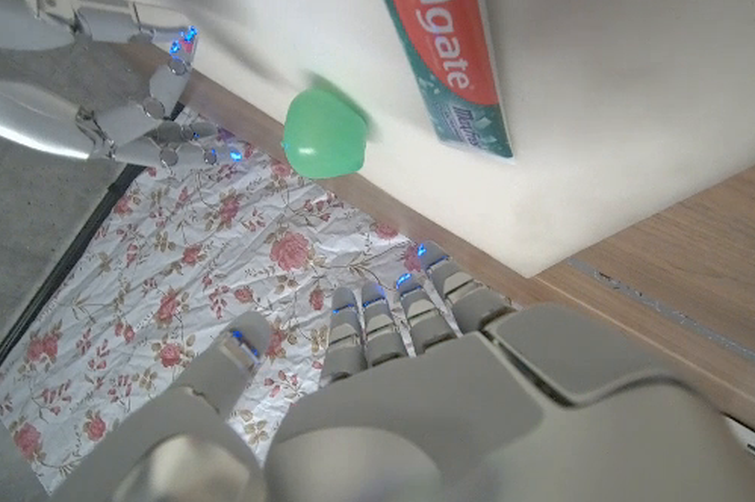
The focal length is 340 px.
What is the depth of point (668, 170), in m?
0.166
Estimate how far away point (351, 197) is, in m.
0.665
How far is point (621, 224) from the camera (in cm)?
22.2
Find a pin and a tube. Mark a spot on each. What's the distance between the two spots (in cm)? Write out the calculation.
Pin: at (324, 132), depth: about 28.7 cm
Tube: at (453, 71), depth: about 15.7 cm
Gap across the image: about 8.4 cm
Depth gap = 28.7 - 15.7 = 13.0 cm
Total distance = sqrt(gap across the image^2 + depth gap^2) = sqrt(8.4^2 + 13.0^2) = 15.5 cm
